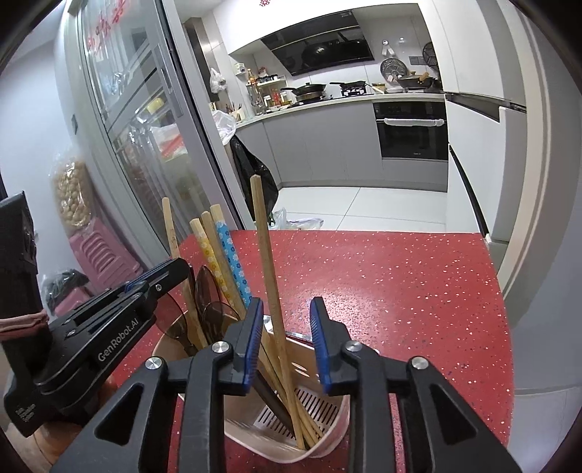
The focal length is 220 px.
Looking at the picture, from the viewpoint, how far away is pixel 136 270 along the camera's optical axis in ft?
4.15

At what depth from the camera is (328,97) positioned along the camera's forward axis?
165.0cm

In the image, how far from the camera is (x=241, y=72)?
1742mm

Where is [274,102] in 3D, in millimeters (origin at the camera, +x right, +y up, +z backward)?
(-115, 1553, -2022)

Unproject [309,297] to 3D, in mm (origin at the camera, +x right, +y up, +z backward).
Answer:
(37, -76, -337)

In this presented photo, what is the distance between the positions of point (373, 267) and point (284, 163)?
1.94 m

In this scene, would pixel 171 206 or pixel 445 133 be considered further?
pixel 445 133

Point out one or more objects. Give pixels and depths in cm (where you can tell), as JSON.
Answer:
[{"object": "red speckled table", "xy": [400, 284], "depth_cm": 30.2}, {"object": "beige utensil holder", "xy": [327, 442]}, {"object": "plain wooden chopstick", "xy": [266, 251], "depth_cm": 14.3}]

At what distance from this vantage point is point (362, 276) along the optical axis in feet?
1.11

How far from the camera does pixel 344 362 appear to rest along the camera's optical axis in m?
0.07

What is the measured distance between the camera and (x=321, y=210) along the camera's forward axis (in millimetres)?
1704

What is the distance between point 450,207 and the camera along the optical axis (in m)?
0.93

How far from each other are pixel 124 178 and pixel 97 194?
0.49m

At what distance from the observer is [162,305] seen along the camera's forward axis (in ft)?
0.56

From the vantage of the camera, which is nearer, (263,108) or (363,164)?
(363,164)

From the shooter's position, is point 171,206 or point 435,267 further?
point 171,206

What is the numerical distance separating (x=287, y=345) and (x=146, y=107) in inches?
28.49

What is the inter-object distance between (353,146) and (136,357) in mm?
1858
